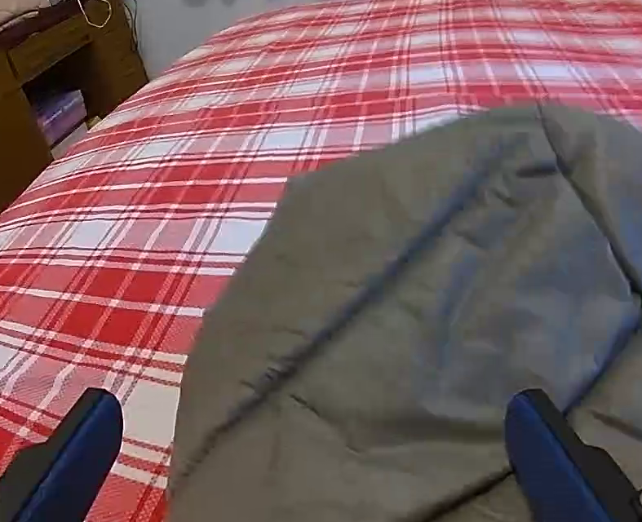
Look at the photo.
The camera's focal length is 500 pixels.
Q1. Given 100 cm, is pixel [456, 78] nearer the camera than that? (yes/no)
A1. yes

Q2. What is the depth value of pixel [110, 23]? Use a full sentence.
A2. Seen from the camera, pixel [110, 23] lies at a depth of 189.2 cm.

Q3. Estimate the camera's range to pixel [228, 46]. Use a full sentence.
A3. Measured from the camera, pixel [228, 46] is 94.5 cm away.

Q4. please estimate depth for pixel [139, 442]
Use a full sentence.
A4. Pixel [139, 442] sits 26.0 cm from the camera.

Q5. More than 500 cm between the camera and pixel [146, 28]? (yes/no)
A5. no

